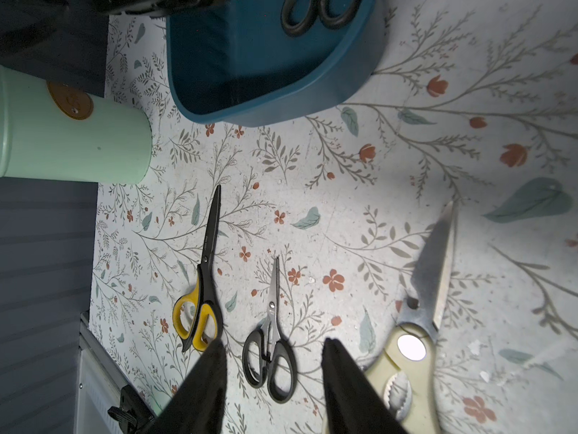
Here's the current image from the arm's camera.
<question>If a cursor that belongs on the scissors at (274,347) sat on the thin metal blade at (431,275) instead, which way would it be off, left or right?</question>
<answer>Right</answer>
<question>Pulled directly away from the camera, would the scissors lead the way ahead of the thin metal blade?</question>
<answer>Yes</answer>
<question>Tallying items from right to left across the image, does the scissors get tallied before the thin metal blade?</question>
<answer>No</answer>
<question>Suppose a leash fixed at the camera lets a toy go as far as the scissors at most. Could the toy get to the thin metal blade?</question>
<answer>Yes</answer>
